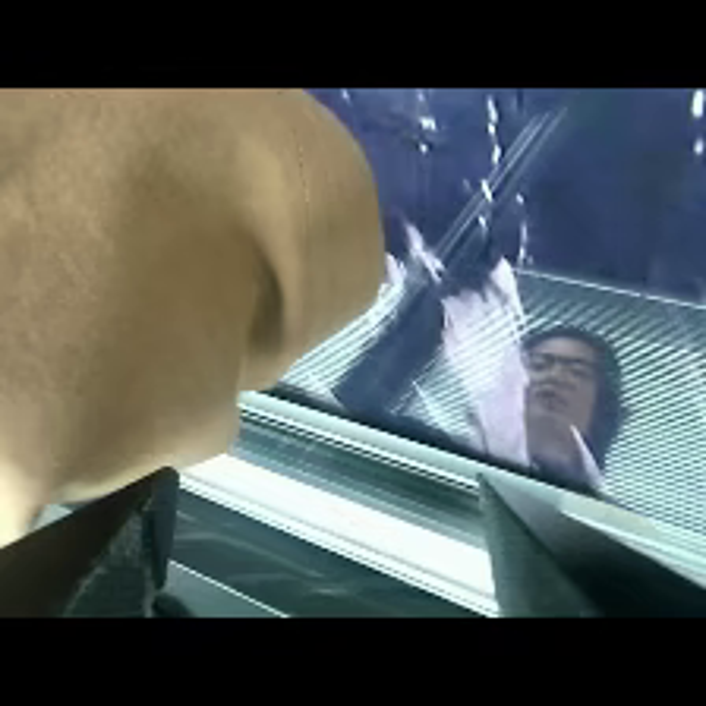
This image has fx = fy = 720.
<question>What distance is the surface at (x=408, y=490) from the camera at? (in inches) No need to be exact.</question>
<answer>11 in</answer>
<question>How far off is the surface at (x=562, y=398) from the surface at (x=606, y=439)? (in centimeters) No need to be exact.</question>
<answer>2 cm</answer>
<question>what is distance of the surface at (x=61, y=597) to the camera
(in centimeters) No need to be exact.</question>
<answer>13 cm</answer>
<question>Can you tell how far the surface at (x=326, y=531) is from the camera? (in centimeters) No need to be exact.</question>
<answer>33 cm</answer>
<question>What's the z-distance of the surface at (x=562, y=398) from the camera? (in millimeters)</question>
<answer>207 mm</answer>
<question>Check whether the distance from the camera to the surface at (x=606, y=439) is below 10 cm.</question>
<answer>no</answer>
